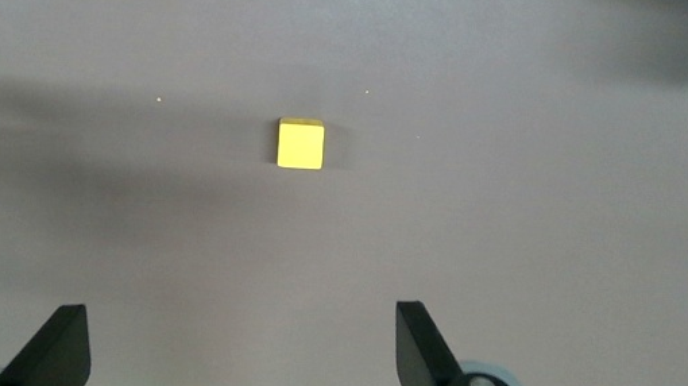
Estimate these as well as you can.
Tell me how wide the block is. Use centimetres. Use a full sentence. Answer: For the block, the width is 5.0 cm.
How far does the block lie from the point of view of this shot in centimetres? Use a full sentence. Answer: The camera sees the block at a depth of 57.6 cm.
